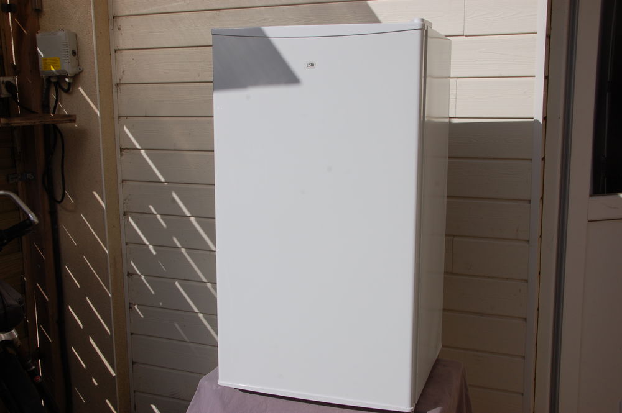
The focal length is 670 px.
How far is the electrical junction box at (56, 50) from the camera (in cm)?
269.3
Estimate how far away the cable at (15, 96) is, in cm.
269.7
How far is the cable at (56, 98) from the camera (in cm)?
273.1
